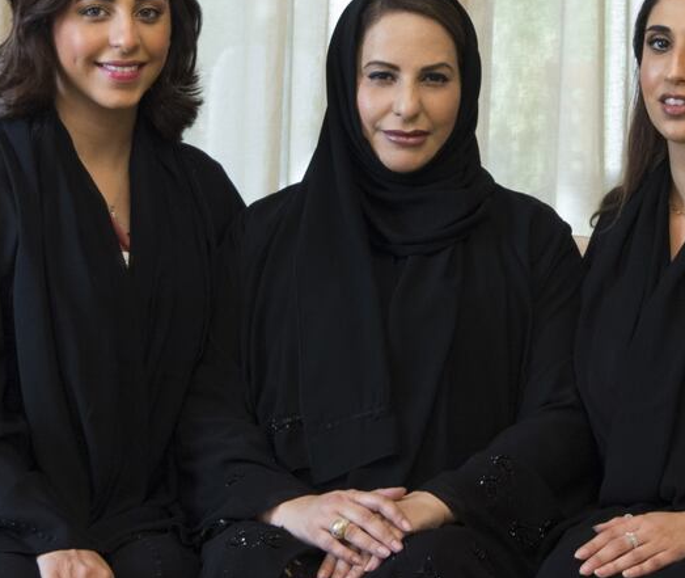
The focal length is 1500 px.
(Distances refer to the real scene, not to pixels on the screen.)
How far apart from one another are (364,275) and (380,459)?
333 mm

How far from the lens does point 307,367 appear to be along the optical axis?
2664 mm

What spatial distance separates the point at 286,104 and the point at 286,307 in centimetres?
119

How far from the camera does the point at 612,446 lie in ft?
8.34

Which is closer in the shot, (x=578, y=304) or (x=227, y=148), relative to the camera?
(x=578, y=304)

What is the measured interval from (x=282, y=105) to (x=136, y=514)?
1.49 m

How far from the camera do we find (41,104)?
2.67 meters

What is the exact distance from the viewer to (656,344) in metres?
2.54

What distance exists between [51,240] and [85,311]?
0.45 ft

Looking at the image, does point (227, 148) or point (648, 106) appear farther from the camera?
point (227, 148)

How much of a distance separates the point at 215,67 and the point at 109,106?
114 centimetres

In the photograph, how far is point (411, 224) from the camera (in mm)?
2772

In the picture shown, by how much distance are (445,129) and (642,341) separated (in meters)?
0.54

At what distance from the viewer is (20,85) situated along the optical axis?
265 cm

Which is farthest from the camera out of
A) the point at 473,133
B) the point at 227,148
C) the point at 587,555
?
the point at 227,148

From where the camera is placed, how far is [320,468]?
2.60 metres

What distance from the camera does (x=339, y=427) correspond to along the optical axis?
261 centimetres

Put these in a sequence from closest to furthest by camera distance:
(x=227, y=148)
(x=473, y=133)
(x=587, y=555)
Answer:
(x=587, y=555) → (x=473, y=133) → (x=227, y=148)

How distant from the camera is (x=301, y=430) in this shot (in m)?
2.66

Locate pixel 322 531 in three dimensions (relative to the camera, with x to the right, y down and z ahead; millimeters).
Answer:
(-31, 389, 2428)

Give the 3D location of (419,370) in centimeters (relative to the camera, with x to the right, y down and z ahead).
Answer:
(14, 14, 265)

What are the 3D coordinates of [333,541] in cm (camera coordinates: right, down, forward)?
(-1, 40, 241)

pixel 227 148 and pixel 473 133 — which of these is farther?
pixel 227 148
